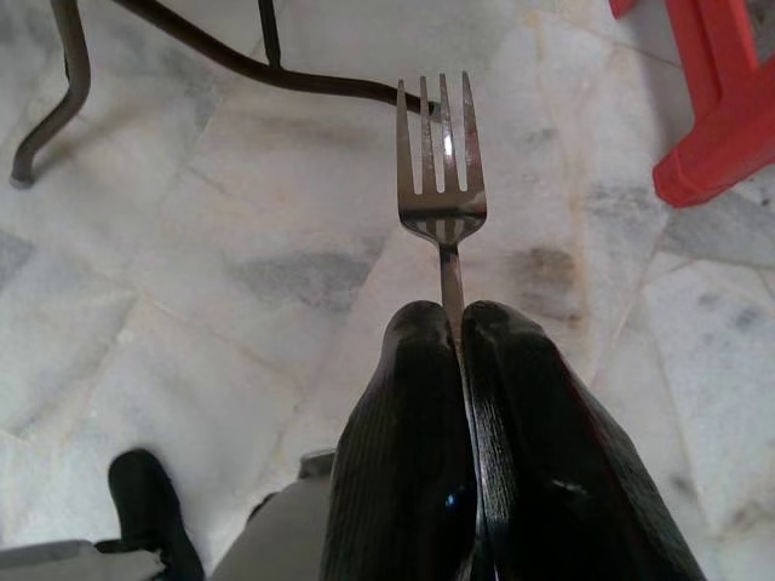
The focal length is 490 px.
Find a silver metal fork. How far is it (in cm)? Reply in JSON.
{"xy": [445, 217], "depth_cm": 12.4}
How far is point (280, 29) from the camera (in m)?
0.705
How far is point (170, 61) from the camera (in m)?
0.712
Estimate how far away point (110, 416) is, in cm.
62.4
